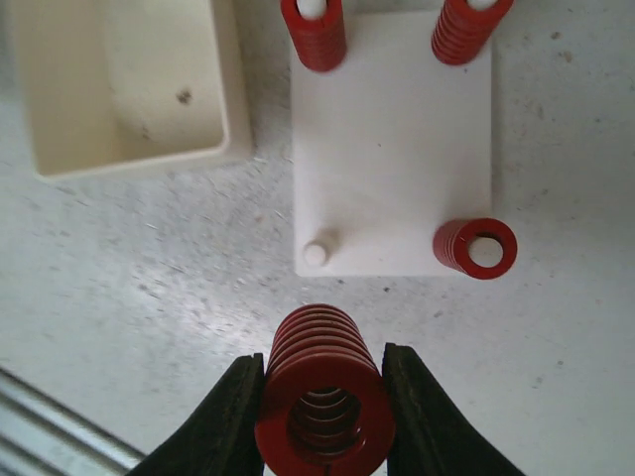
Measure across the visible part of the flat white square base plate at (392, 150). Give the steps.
True span ≈ 12.2 cm
Opposite edges: (292, 148), (491, 144)
Span in the image = √((491 - 292)² + (148 - 144)²) = 199 px
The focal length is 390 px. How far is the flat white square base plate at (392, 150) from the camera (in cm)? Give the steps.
Depth = focal length · true span / span in the image = 390 · 12.2 / 199 = 23.9 cm
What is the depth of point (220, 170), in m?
0.261
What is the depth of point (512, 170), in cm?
24.2
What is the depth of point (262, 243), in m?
0.262
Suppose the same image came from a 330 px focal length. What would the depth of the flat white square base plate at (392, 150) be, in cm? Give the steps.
Depth = focal length · true span / span in the image = 330 · 12.2 / 199 = 20.2 cm
